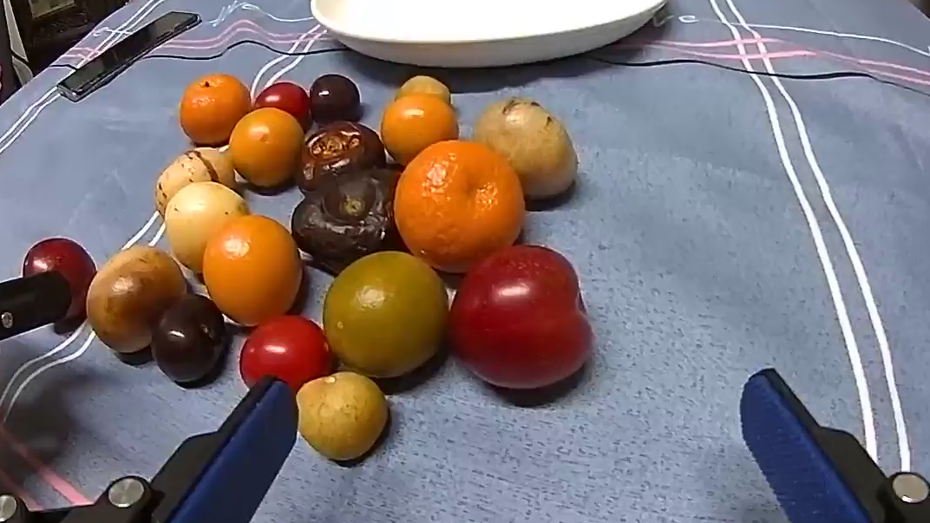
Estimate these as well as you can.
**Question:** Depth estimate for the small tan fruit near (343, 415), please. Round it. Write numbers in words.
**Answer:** thirteen centimetres

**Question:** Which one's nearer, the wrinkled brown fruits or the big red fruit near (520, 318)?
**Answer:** the big red fruit

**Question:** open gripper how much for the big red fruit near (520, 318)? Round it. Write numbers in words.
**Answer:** four centimetres

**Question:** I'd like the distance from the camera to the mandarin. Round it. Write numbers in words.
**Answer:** seventeen centimetres

